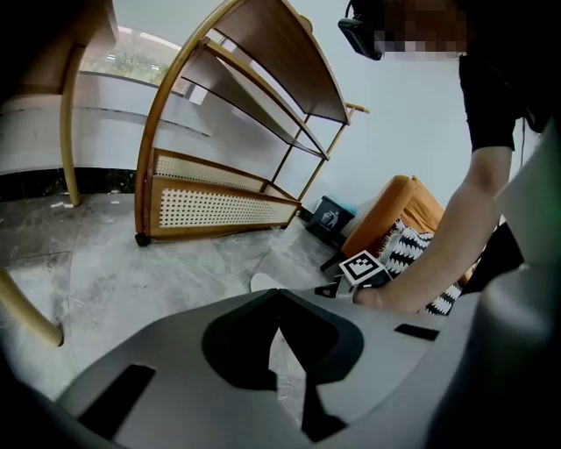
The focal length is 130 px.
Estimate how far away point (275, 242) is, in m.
0.616
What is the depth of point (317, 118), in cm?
88.6
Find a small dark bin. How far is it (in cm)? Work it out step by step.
Position in the image: (330, 218)
Endpoints: (315, 212), (340, 229)
Span in the image = sqrt((340 - 315)**2 + (229 - 212)**2) = 30 px
Actual span ~ 22.6 cm
Depth = focal length * actual span / span in the image = 130 * 22.6 / 30 = 97.9 cm
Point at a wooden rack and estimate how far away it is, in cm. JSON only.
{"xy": [184, 195], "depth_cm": 26.4}
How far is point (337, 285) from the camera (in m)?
0.225
